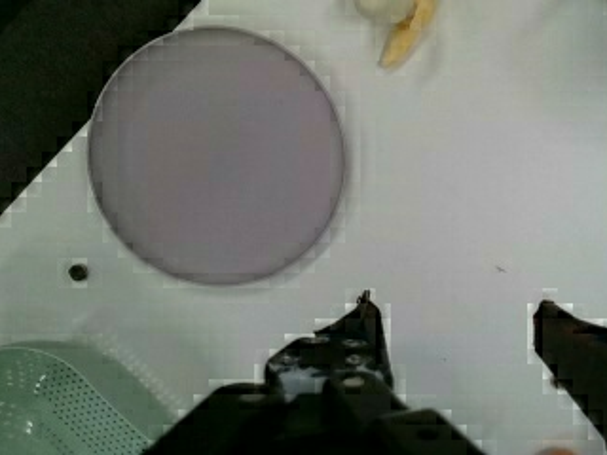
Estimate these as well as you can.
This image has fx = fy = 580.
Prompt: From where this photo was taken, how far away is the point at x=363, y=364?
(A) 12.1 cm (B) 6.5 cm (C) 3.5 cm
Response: (A)

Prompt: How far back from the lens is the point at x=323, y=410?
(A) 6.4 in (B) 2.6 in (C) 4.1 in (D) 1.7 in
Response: (C)

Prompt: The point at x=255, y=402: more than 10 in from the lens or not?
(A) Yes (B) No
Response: (B)

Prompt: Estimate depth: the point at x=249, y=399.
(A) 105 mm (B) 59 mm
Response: (A)

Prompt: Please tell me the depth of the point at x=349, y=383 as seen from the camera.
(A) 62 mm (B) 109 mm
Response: (B)

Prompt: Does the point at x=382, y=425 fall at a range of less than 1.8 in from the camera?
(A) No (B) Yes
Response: (A)

